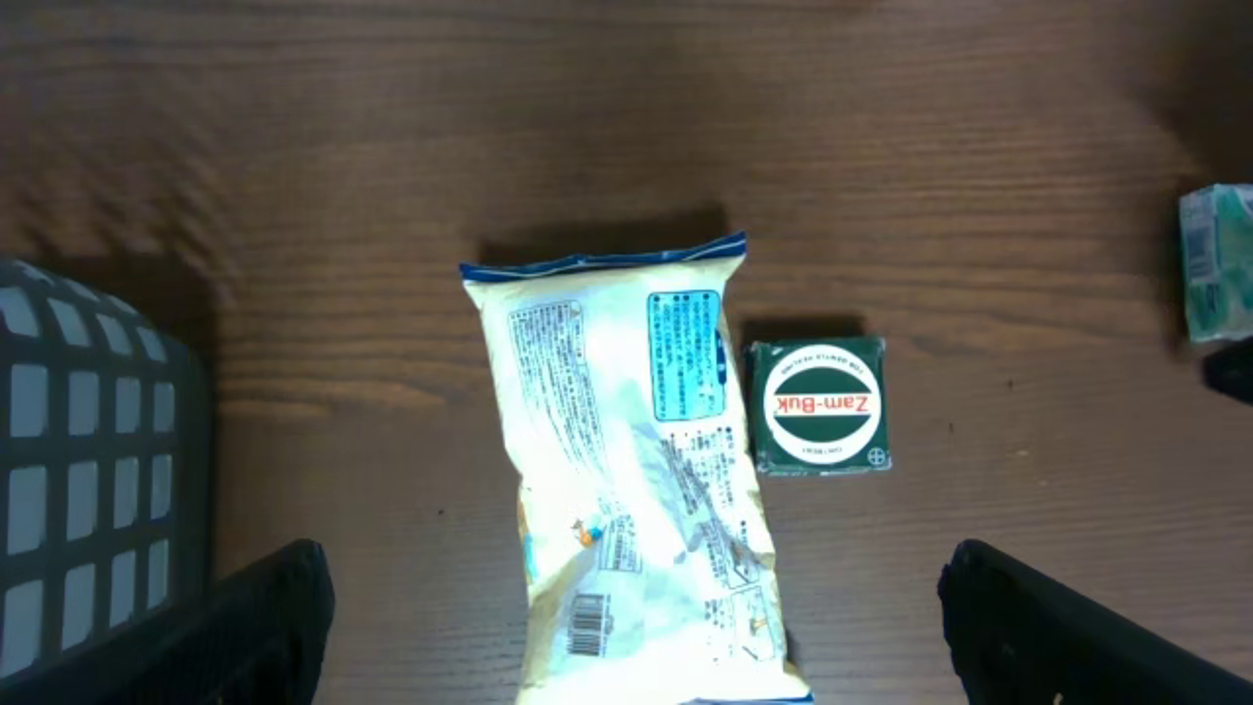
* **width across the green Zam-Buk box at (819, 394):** 6.3 cm
